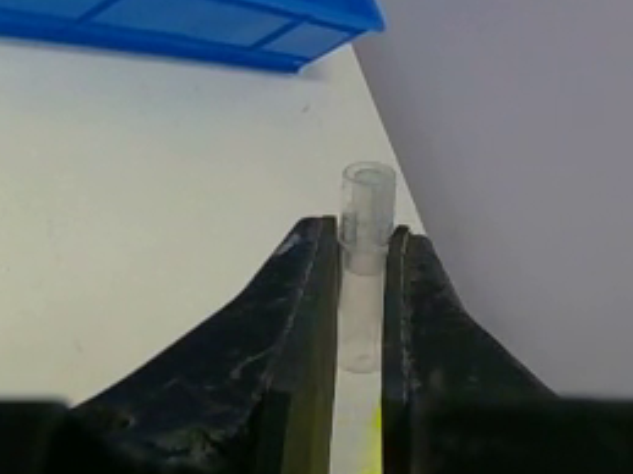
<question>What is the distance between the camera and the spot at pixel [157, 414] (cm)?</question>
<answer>7.9cm</answer>
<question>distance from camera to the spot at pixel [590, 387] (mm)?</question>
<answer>809mm</answer>
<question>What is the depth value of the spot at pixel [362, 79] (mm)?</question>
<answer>850mm</answer>
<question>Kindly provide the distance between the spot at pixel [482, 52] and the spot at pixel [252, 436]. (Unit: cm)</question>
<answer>79.7cm</answer>
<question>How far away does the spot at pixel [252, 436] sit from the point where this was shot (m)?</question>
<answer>0.073m</answer>
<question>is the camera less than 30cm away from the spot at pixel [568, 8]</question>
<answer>Nope</answer>
